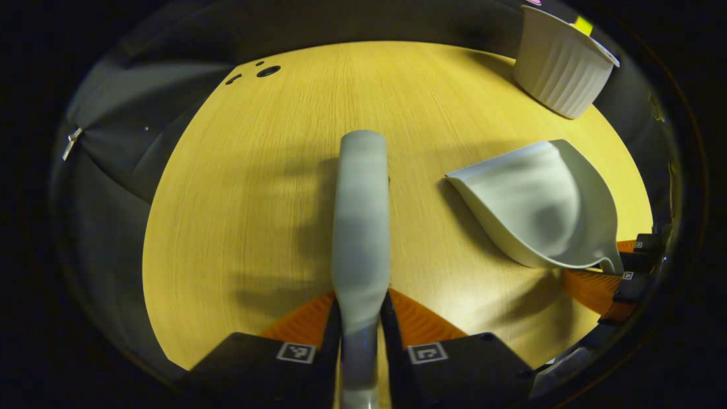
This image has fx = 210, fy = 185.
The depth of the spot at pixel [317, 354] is 2.5 inches.
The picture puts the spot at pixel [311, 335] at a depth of 3.2 inches.
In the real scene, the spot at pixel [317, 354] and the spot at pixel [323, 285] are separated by 4.0 inches, point to point.
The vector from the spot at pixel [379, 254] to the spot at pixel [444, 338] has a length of 2.5 inches.
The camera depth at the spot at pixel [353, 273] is 4.2 inches.
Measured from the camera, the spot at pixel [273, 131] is 9.4 inches away.
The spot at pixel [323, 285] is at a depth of 6.5 inches.
